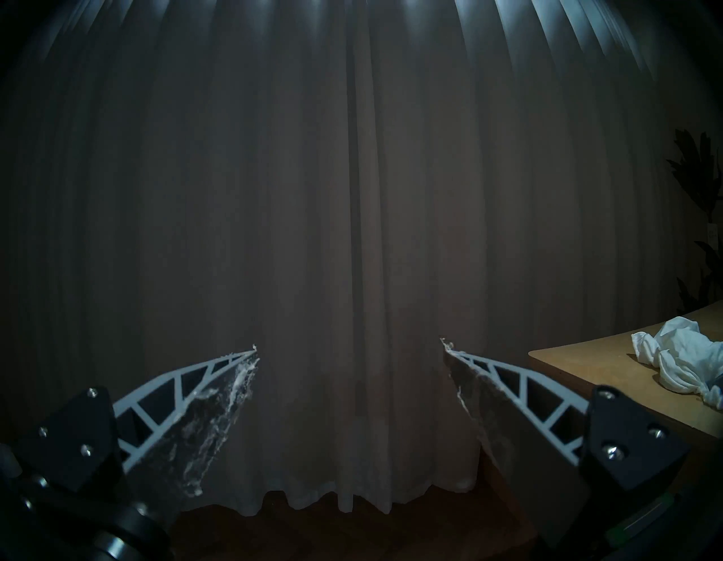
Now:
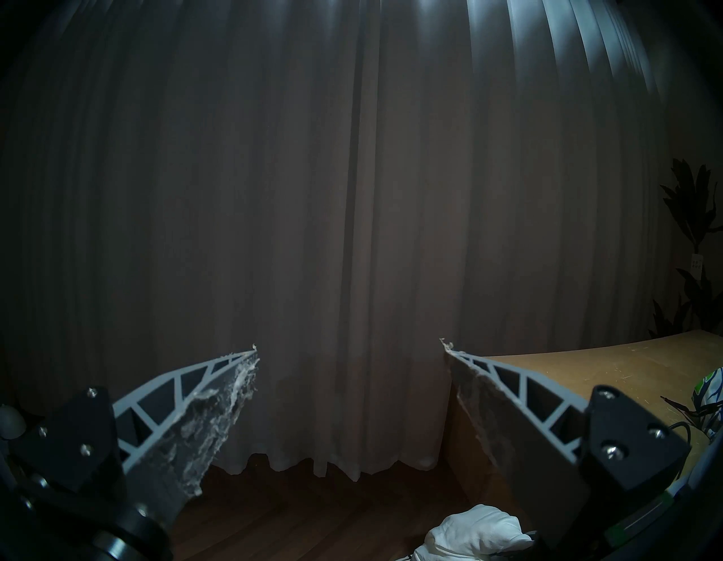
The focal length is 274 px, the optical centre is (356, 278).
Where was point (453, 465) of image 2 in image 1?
[493, 483]
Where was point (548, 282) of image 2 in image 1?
[573, 270]
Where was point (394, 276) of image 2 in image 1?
[410, 277]
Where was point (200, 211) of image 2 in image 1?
[193, 222]
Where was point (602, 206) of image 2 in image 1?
[615, 186]
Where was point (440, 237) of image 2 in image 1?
[455, 231]
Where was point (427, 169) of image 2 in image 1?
[433, 160]
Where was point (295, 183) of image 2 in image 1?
[294, 184]
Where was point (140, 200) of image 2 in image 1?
[128, 216]
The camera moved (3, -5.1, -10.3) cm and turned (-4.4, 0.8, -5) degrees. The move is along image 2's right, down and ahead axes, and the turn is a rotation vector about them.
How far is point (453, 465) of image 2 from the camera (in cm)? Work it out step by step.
In image 1: (493, 483)
Lens distortion: too large to triangulate
Depth ≈ 111.6 cm
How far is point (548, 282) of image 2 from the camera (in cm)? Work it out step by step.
In image 1: (573, 270)
Lens distortion: too large to triangulate
Depth ≈ 113.6 cm
